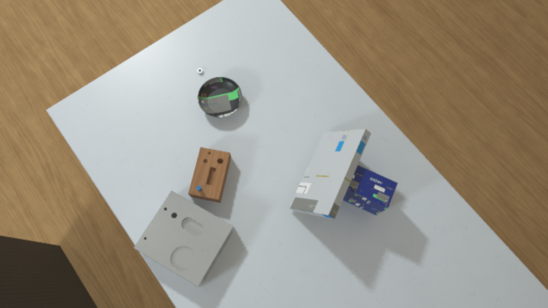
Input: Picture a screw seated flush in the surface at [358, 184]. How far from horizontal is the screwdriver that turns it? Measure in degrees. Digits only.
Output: 90
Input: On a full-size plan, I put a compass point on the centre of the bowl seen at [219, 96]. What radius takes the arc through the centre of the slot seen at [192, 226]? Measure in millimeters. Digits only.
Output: 246
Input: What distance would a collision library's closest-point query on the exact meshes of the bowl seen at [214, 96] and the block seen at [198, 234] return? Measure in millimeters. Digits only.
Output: 155
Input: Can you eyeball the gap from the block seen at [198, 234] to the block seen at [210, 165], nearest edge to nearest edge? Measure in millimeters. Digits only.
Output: 9
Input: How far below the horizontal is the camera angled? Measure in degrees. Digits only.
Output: 72
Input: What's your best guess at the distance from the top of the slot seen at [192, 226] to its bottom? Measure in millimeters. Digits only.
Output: 6
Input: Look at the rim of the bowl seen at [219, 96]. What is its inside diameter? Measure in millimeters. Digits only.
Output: 81
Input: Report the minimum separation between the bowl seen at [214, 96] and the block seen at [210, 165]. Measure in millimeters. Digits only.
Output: 64
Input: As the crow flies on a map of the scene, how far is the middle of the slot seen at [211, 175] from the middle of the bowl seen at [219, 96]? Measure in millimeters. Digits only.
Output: 155
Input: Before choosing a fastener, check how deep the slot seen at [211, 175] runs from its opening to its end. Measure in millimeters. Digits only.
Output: 6
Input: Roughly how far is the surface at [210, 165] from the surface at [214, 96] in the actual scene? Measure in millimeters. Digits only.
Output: 147
